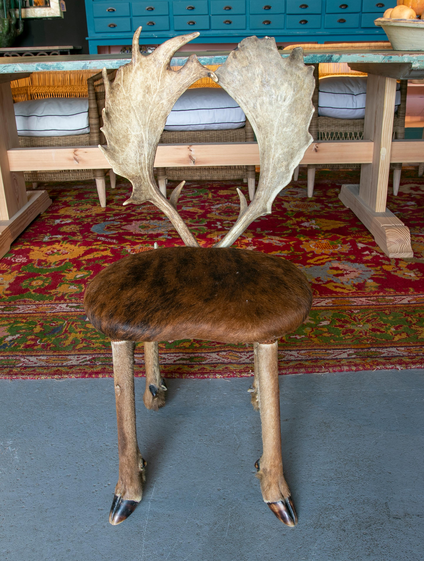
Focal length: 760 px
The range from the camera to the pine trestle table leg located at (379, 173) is 275.9 centimeters.
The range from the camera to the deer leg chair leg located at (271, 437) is 143.6 centimeters.
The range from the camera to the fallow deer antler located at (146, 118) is 155.8 centimeters.
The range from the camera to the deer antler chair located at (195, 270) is 145.6 centimeters.
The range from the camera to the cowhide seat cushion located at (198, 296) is 137.3 centimeters.
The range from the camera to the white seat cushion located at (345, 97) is 321.6 centimeters.
